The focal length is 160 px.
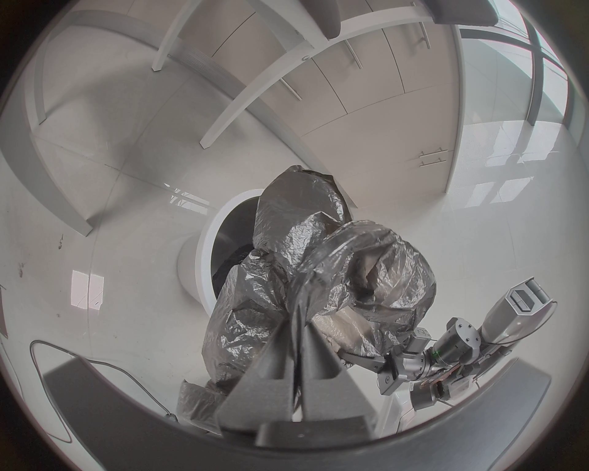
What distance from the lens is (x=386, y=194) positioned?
96.3 cm

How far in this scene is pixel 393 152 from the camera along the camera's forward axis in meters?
0.623

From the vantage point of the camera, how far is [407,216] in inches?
37.49

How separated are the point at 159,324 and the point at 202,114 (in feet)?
1.943

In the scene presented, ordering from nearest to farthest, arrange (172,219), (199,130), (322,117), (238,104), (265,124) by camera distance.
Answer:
(238,104)
(172,219)
(199,130)
(322,117)
(265,124)

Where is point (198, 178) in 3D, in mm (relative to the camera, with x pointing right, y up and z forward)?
(-259, 156, 376)

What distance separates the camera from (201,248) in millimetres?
152

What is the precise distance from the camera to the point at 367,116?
47.4cm

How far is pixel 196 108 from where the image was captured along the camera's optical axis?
36.5 centimetres

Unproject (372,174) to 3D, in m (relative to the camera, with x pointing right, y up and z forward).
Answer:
(0.433, 0.341, 0.799)

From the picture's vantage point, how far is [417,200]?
0.925m

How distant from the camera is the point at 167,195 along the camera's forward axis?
12.11 inches

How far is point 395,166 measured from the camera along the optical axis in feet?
2.296

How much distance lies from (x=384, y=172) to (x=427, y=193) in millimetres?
421

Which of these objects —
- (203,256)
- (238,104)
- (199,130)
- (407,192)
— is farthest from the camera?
(407,192)

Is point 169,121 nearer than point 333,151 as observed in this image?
Yes

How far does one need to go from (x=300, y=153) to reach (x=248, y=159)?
357 mm

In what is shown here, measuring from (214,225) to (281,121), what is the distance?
2.107 feet

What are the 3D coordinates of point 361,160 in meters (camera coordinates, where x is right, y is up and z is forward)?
(0.332, 0.375, 0.708)

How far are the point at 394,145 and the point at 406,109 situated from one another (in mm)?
190

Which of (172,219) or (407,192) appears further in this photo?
(407,192)

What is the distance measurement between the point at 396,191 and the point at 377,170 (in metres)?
0.285

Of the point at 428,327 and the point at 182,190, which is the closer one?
the point at 182,190
